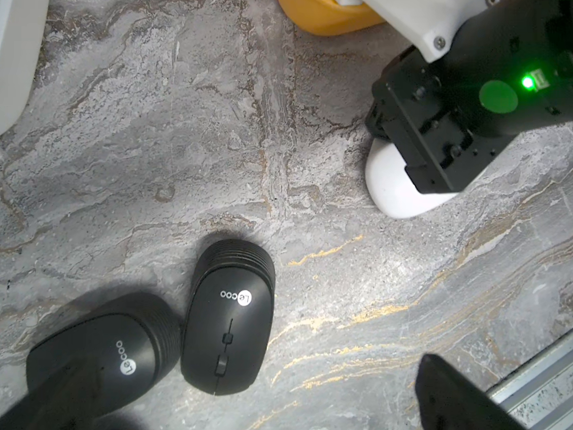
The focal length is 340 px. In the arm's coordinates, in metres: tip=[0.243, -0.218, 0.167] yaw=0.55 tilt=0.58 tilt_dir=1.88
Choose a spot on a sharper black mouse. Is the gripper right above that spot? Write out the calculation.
Sharper black mouse: pixel (128, 333)
Where the gripper would land: (229, 289)
Offset right in the picture ≈ -0.062 m
Offset up in the picture ≈ -0.023 m
Picture right, in the arm's axes = (cos(yaw), sin(yaw)) = (cos(0.55), sin(0.55)) = (0.853, 0.523)
Picture up, in the arm's axes = (-sin(yaw), cos(yaw)) = (-0.523, 0.853)
Move = offset right * picture right + offset up * picture up = -0.062 * (0.853, 0.523) + (-0.023) * (-0.523, 0.853) = (-0.041, -0.052) m
Target = tip + move = (0.243, -0.218) + (-0.041, -0.052) = (0.202, -0.270) m
Distance to move = sqrt((-0.041)^2 + (-0.052)^2) = 0.066 m
Lined up (within 0.02 m)? 0.066 >= 0.02, so no
